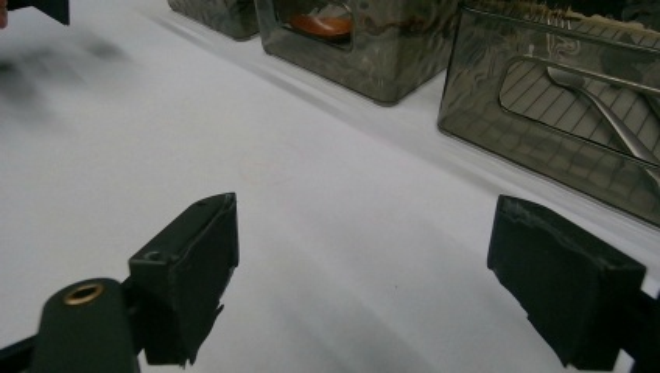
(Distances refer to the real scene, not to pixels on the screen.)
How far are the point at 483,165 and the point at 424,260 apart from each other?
7.4 centimetres

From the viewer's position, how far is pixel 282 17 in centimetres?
27.3

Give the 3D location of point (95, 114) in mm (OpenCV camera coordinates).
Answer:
(-178, -55, 255)

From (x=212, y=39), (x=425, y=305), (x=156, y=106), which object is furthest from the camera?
(x=212, y=39)

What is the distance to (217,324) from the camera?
13.7cm

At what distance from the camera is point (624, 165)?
0.155 metres

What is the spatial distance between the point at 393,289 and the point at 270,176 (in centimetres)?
9.5

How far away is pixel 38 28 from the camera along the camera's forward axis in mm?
386

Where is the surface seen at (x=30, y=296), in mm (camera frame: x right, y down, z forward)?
(-135, 50, 152)

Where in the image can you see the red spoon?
[318,25]

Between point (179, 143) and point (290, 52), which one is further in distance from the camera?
point (290, 52)

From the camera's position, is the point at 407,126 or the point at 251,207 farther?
the point at 407,126

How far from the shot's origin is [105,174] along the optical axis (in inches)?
8.11

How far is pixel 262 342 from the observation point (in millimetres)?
131

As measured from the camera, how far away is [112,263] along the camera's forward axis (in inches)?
6.34

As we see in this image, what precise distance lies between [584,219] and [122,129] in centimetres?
28.7

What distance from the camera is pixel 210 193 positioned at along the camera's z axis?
0.191 meters

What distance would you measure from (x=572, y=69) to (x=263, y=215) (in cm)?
16.0
